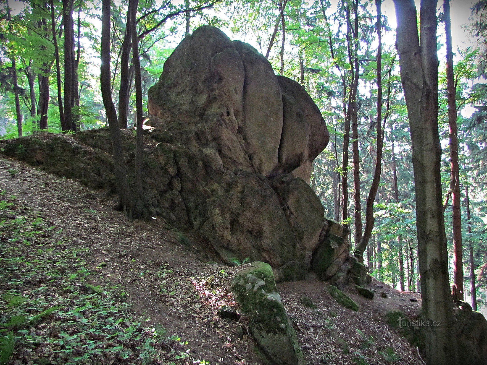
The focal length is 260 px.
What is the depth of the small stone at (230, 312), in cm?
471.1
